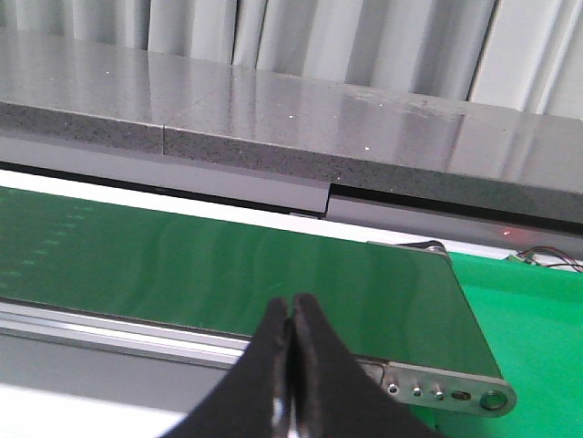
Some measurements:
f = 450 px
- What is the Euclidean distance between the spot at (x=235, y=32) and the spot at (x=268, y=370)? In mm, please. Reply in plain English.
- The distance is about 1111 mm.
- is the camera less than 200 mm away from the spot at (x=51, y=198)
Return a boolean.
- False
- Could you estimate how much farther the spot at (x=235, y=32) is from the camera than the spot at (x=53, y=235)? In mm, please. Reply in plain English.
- About 735 mm further away.
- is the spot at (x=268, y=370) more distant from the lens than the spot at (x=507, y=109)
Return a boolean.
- False
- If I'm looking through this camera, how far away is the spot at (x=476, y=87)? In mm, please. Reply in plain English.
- The camera is 1071 mm from the spot at (x=476, y=87).
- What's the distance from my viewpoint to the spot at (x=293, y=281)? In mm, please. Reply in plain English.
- Roughly 340 mm.
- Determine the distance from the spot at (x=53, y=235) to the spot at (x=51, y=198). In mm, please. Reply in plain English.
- Close to 68 mm.
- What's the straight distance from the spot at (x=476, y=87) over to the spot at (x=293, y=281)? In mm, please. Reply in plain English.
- Close to 920 mm.
